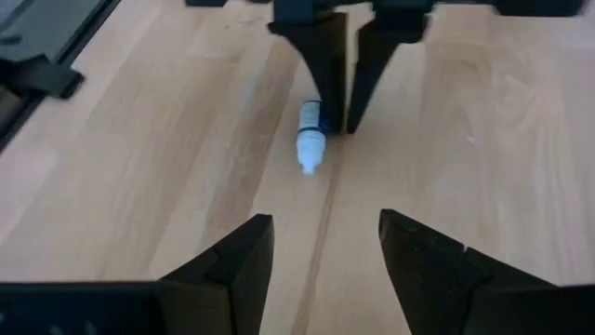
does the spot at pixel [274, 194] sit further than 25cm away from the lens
No.
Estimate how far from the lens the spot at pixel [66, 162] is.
~20.9cm.
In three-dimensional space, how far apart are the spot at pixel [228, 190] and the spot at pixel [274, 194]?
~3.0cm.
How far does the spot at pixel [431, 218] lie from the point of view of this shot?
~17.8cm.
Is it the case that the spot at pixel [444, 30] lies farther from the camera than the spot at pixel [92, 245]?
Yes.
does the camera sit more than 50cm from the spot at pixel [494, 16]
No.
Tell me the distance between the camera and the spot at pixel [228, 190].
~19.3cm.
